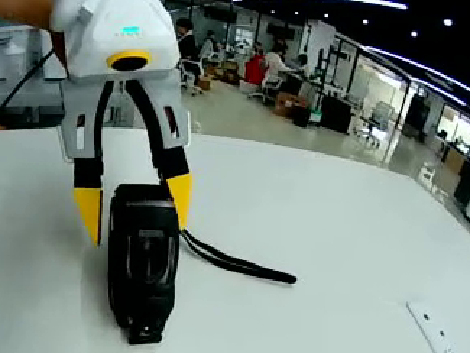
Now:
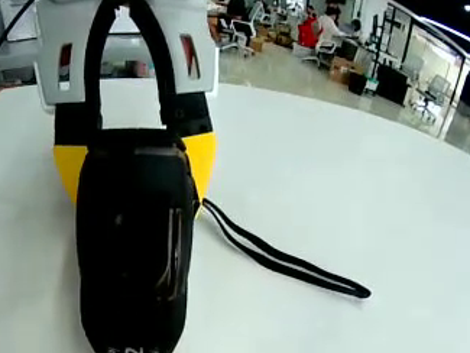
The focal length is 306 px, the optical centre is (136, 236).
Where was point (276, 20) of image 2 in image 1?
[224, 58]
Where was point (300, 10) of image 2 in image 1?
[247, 47]
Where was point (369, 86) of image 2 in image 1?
[313, 117]
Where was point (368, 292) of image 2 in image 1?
[295, 279]
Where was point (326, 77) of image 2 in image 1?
[271, 111]
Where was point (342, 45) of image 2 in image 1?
[287, 80]
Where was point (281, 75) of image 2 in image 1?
[227, 112]
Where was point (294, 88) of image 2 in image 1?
[240, 125]
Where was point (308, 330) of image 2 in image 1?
[254, 304]
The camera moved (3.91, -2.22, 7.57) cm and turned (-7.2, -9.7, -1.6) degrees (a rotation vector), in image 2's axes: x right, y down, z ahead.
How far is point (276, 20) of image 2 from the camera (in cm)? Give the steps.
Same point in image 1: (224, 58)
Lens distortion: too large to triangulate
Depth ≈ 407.6 cm
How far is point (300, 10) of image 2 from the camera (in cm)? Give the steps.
Same point in image 1: (247, 47)
Lens distortion: too large to triangulate
Depth ≈ 382.3 cm
